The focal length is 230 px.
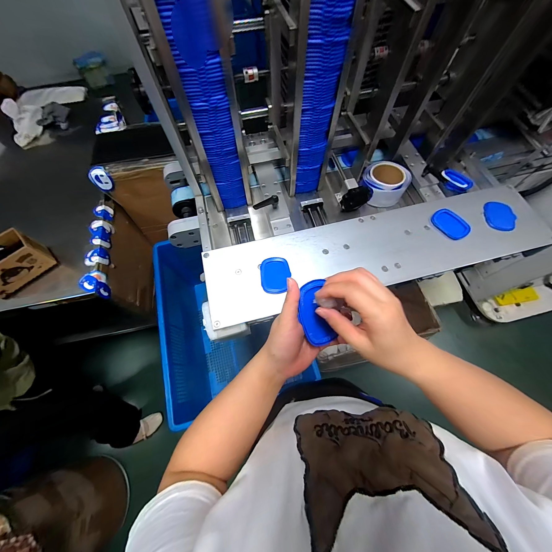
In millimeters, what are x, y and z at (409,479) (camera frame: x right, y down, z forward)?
(112, 169, 195)

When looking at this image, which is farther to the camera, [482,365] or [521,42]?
[482,365]

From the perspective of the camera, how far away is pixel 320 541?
163 mm

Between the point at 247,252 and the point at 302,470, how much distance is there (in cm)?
40.5

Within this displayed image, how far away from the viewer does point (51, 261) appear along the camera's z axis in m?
0.770

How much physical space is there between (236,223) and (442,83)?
67.6 centimetres

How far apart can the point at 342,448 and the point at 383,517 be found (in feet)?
0.167

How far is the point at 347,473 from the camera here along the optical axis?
0.201 m

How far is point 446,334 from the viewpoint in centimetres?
137.1

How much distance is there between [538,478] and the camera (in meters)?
0.215

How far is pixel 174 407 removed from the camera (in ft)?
2.748

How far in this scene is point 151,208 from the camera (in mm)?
995

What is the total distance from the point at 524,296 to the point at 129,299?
2027 mm

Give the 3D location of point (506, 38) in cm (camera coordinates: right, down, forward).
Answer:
(41.3, -42.5, 41.7)

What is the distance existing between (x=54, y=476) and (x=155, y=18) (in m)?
1.375

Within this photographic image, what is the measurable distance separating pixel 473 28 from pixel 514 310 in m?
1.432

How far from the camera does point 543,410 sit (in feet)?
0.905

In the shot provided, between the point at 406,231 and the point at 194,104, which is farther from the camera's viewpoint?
the point at 406,231

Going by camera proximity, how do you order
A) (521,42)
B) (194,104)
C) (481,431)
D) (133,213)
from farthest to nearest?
1. (133,213)
2. (521,42)
3. (194,104)
4. (481,431)

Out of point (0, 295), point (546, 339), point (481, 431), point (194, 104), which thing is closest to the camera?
point (481, 431)

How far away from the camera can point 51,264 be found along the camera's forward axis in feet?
2.535

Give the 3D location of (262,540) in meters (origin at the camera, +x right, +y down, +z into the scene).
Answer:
(-0.010, 0.194, 0.172)

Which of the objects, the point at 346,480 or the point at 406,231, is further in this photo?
the point at 406,231
